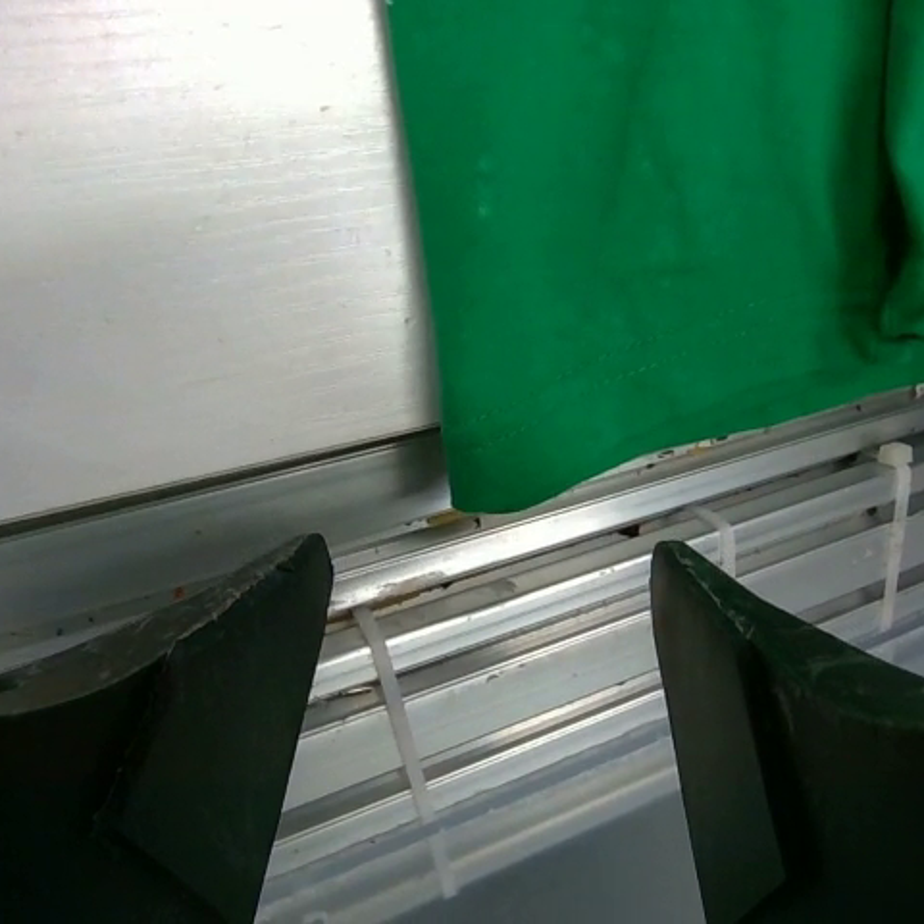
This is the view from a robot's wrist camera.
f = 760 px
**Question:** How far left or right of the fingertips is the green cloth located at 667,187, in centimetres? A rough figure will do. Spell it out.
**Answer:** right by four centimetres

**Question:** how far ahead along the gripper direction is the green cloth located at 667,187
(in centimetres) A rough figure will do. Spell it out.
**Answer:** seven centimetres

